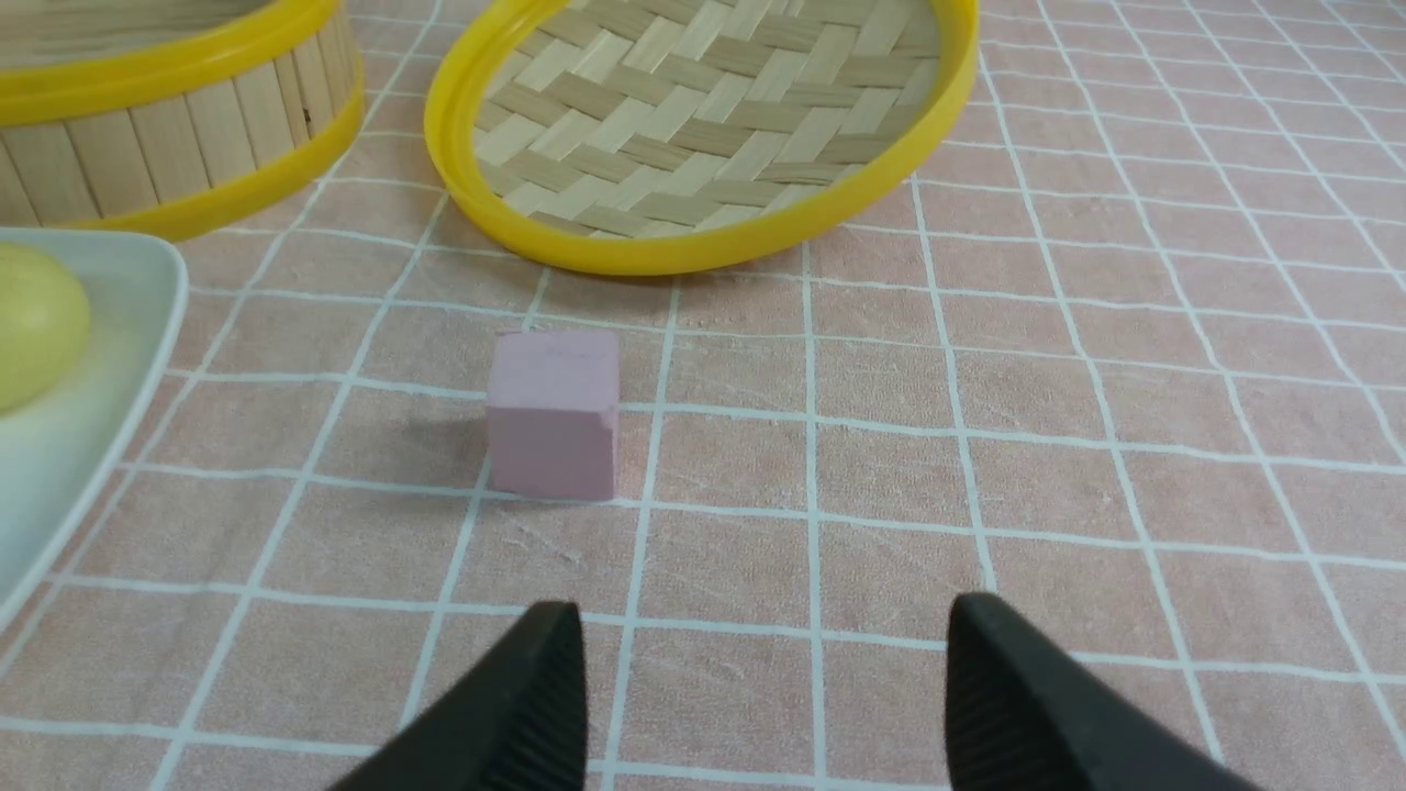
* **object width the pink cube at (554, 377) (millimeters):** 35
